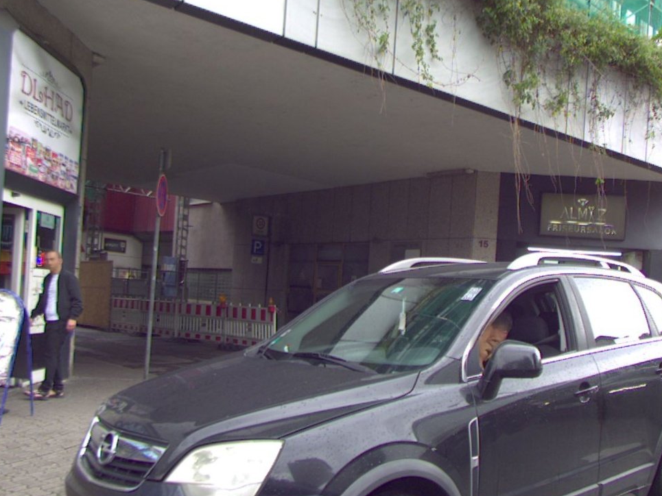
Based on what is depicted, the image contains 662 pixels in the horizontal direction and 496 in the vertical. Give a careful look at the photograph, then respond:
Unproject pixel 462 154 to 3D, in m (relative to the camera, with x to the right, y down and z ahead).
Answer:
(2.88, -1.96, 15.06)

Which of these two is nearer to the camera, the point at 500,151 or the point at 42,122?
the point at 42,122

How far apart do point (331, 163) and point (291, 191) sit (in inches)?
181

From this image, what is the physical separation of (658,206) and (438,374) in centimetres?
1327

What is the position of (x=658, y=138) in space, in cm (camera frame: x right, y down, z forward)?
(676, -216, 1417)

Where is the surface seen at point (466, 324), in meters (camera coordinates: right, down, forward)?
(0.66, 0.36, 3.28)

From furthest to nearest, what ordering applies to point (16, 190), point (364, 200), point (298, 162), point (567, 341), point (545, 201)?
1. point (364, 200)
2. point (298, 162)
3. point (545, 201)
4. point (16, 190)
5. point (567, 341)

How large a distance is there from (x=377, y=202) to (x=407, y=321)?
1378cm

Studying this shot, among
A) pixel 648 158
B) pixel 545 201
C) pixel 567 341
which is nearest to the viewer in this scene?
pixel 567 341

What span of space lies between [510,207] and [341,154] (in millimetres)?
4109

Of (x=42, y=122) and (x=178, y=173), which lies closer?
(x=42, y=122)

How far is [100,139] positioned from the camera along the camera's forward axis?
15991 millimetres

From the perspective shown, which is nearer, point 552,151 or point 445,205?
point 552,151

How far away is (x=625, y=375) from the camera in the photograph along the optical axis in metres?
3.81

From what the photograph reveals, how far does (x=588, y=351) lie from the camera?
379cm

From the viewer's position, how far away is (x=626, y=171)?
15.6 meters

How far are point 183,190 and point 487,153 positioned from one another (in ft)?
38.1

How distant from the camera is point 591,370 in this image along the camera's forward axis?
3.68 metres

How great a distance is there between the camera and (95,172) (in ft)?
67.5

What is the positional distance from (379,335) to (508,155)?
35.8 ft

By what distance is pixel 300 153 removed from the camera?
1610 centimetres

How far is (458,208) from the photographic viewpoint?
647 inches

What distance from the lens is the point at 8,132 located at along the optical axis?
737cm
